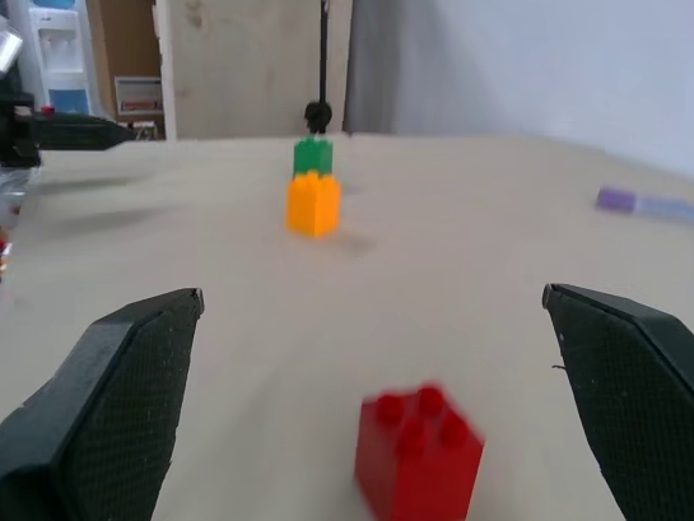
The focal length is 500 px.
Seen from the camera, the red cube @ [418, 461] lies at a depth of 144 millimeters.
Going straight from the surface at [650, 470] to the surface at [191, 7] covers 1301 millimeters.
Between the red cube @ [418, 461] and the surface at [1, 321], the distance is 238 millimeters.
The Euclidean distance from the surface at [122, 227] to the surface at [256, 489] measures 274 millimeters.
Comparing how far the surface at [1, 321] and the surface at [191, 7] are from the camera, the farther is the surface at [191, 7].
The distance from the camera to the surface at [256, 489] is 175 millimeters.
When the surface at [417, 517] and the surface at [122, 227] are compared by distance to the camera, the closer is the surface at [417, 517].
